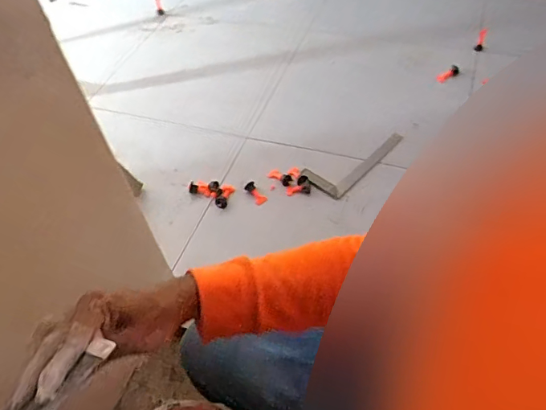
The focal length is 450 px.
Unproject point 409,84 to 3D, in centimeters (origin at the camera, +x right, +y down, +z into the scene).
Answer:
(46.2, -40.8, 152.8)

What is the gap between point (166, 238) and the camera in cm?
115.1

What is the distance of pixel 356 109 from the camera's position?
157.3 cm

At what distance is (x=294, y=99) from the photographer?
162.2 cm

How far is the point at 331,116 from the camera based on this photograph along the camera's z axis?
160.9 cm

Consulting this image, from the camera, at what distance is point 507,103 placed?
5.069ft

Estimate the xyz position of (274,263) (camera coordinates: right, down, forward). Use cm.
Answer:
(0.1, 6.3, 49.3)

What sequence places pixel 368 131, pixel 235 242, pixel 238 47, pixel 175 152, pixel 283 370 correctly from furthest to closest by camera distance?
pixel 238 47
pixel 368 131
pixel 175 152
pixel 235 242
pixel 283 370

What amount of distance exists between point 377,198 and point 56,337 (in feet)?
3.240

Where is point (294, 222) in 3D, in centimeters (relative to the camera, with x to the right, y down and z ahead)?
(5.7, 4.6, 120.7)

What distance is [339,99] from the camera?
1590 mm

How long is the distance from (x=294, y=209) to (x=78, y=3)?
1.727 metres

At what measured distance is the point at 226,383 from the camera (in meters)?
0.451

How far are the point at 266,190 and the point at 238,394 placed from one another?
83.4cm

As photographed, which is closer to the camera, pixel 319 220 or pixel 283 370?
pixel 283 370

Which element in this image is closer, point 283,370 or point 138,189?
point 283,370

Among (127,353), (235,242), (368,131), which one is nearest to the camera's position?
(127,353)

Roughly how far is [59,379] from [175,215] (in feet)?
2.855

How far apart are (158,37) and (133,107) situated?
1.382 feet

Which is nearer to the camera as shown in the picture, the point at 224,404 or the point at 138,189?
the point at 224,404

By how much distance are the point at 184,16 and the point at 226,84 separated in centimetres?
63.9

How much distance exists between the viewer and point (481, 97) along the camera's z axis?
5.051ft

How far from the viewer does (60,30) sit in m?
2.205
